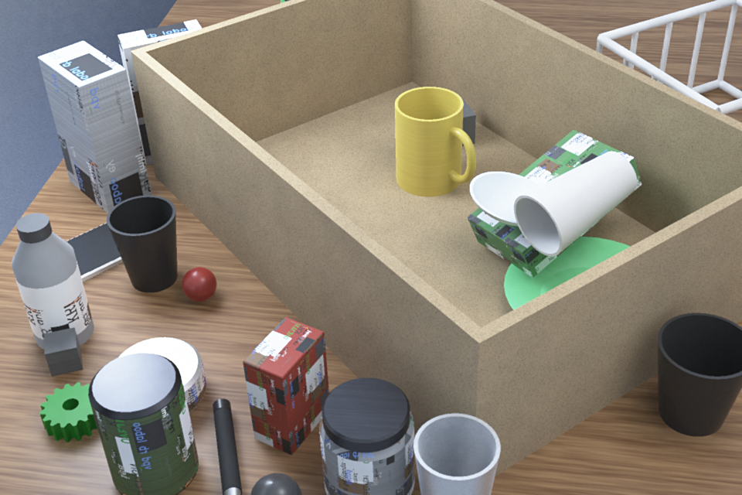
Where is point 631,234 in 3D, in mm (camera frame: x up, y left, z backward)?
(14, -288, -1113)

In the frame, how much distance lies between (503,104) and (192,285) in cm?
46.5

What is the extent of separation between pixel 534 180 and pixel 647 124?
13.1 cm

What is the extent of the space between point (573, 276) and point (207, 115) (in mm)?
411

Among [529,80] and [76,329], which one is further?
[529,80]

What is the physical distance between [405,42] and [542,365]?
2.181 feet

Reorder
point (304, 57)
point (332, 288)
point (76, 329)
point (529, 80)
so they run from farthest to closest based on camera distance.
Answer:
point (304, 57) → point (529, 80) → point (76, 329) → point (332, 288)

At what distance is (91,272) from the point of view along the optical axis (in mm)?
1084

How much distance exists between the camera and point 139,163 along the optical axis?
1.174 metres

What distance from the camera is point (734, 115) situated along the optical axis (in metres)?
1.310

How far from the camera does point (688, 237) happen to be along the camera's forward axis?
2.801ft

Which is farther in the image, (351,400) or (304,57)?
(304,57)

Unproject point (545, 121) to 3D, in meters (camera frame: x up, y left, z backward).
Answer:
(0.150, -0.207, -1.197)

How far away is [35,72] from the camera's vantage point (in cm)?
291.7

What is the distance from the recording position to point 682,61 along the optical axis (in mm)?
1429

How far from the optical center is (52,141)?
8.567 feet

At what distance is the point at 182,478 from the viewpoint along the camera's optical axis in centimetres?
84.6
